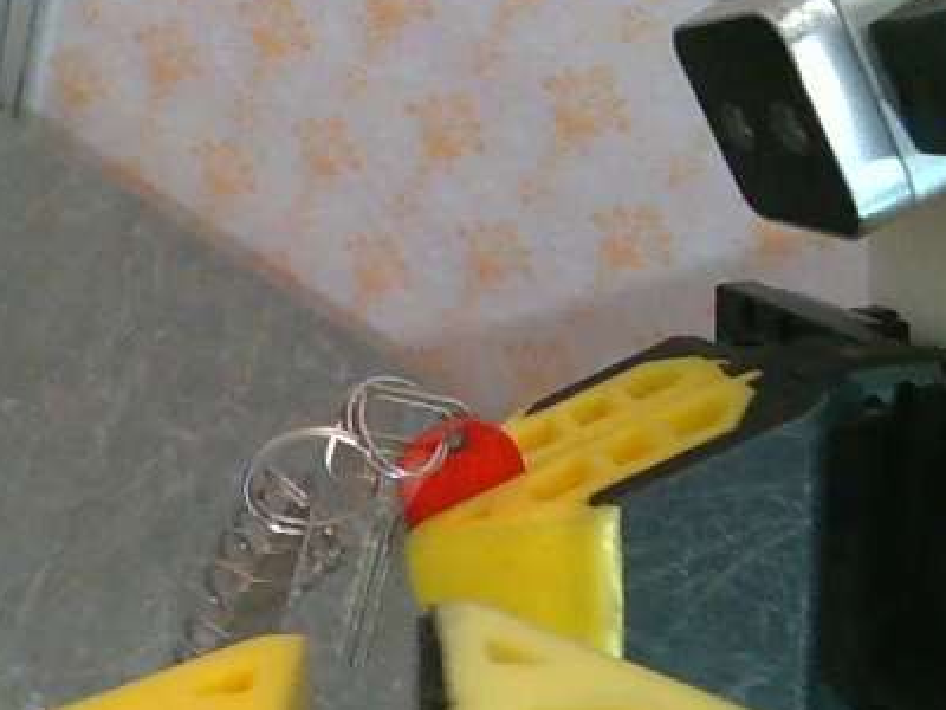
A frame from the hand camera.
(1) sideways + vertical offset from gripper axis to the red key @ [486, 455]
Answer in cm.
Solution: Shift 2cm right and 2cm down.
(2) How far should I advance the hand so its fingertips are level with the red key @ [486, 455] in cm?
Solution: About 7cm.
